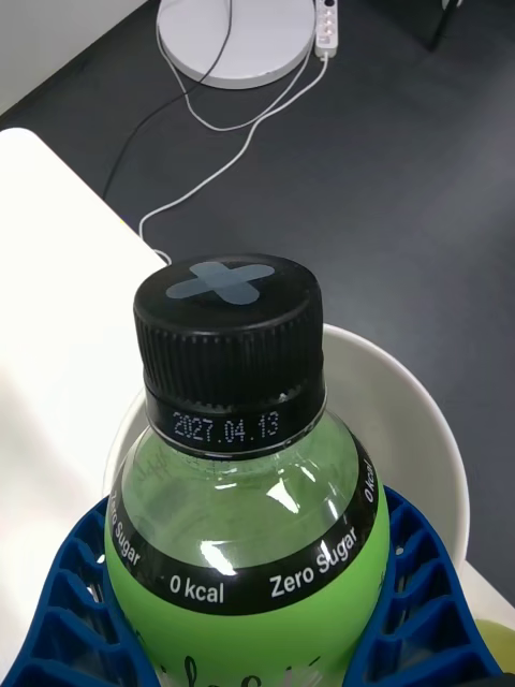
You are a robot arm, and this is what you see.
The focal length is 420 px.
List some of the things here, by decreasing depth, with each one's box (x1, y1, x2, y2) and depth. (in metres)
1. white power strip: [314, 0, 338, 58], 1.531 m
2. white round base: [158, 0, 314, 89], 1.496 m
3. white bowl: [104, 325, 470, 572], 0.283 m

